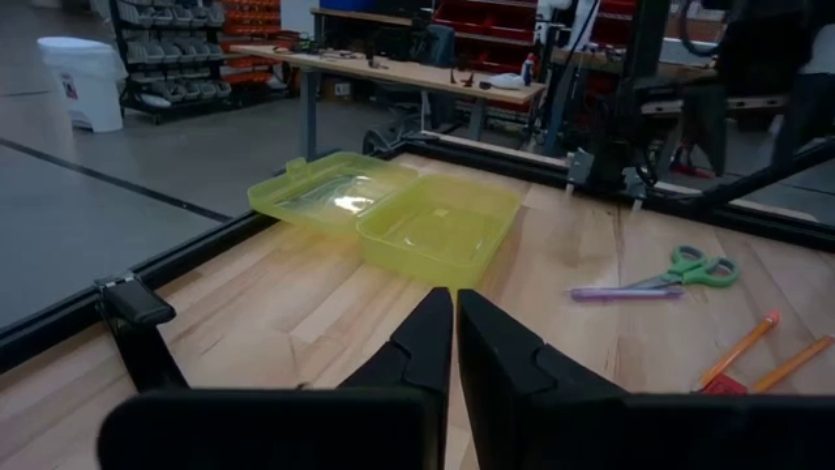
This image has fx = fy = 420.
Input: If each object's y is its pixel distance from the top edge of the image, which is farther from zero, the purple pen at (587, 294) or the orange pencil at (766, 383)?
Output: the orange pencil
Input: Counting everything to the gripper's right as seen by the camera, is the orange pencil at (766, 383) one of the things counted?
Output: yes
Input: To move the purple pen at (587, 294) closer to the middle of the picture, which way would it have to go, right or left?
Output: left
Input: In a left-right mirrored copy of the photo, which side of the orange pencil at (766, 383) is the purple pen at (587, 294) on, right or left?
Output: right
